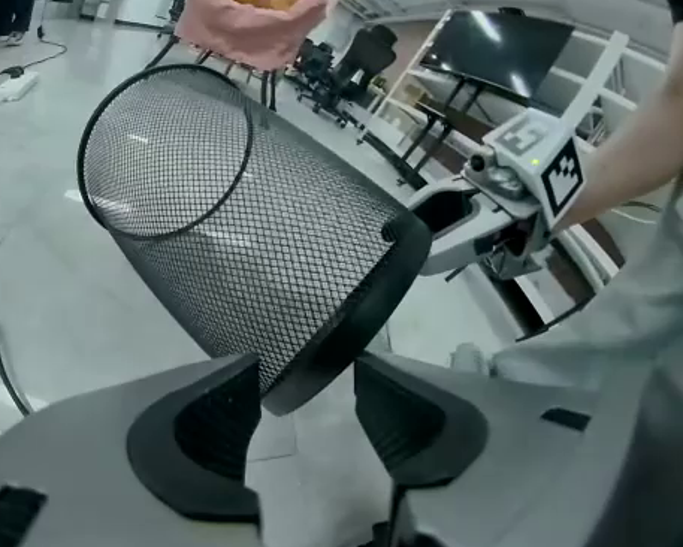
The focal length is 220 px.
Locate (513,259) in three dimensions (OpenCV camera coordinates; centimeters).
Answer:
(17.7, -1.1, 20.9)

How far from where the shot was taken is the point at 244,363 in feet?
0.261

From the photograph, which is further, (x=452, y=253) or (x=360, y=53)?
(x=360, y=53)

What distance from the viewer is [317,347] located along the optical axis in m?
0.085

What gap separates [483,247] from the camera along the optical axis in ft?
0.608

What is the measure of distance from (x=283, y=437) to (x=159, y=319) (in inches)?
7.82

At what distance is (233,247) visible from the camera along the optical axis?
3.45 inches

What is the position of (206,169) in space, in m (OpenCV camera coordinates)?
(-0.062, -0.048, 0.087)

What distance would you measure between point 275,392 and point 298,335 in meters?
0.029

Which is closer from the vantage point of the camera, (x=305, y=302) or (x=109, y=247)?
(x=305, y=302)

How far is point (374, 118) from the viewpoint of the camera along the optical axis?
321.0cm

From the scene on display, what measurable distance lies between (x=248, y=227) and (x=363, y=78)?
8.604ft

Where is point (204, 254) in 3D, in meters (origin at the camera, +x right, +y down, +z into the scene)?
(-0.061, -0.007, 0.089)

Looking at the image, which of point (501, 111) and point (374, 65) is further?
point (374, 65)

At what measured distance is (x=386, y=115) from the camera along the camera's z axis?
3.076 m

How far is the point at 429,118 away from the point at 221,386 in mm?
2167

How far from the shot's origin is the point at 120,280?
0.199 m

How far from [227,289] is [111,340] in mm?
214

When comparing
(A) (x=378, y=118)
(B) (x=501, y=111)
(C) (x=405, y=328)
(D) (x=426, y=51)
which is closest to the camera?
(C) (x=405, y=328)

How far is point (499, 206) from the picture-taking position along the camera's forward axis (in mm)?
172

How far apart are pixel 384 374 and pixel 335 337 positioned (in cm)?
2.2

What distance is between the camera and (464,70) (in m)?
1.267

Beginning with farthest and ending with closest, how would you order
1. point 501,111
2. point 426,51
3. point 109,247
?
point 426,51
point 501,111
point 109,247
